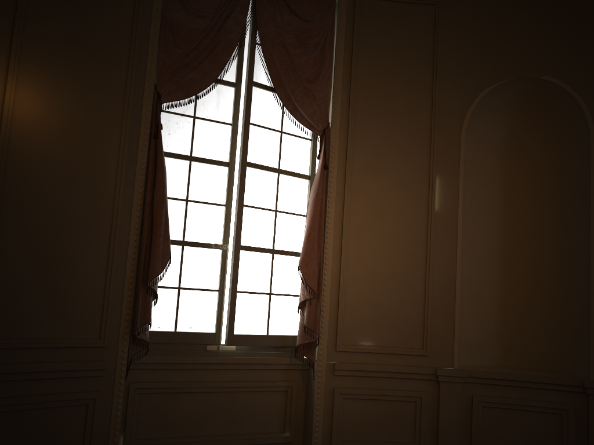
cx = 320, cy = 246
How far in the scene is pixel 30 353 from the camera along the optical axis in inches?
113

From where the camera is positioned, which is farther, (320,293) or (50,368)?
(320,293)

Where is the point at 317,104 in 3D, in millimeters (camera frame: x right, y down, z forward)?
(-29, -1083, 3927)

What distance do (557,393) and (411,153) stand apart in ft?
6.71

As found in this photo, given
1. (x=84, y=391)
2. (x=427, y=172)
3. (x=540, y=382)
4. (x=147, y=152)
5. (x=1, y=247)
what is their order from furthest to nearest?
(x=427, y=172), (x=540, y=382), (x=147, y=152), (x=84, y=391), (x=1, y=247)

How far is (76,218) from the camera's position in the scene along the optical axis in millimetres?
3063

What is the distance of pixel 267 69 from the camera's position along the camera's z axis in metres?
3.94

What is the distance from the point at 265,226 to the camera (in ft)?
12.6

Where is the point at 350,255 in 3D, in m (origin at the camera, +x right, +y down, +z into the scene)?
(0.22, 0.07, 3.86)

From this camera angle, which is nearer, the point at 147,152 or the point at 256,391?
the point at 147,152

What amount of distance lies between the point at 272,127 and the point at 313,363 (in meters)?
1.81

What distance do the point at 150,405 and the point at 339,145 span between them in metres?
2.31

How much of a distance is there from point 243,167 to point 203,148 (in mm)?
328

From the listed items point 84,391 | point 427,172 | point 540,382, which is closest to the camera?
point 84,391

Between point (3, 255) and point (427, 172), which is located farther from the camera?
point (427, 172)

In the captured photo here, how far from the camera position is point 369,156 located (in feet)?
13.0

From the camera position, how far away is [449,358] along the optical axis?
382 centimetres

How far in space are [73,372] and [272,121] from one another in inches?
87.0

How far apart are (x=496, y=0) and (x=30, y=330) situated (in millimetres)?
4062

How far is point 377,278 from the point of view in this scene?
3871 mm

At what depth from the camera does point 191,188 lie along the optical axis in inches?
146

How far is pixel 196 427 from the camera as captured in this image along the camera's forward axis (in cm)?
361

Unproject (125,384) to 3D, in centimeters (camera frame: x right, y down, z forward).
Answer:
(-131, 92, 344)
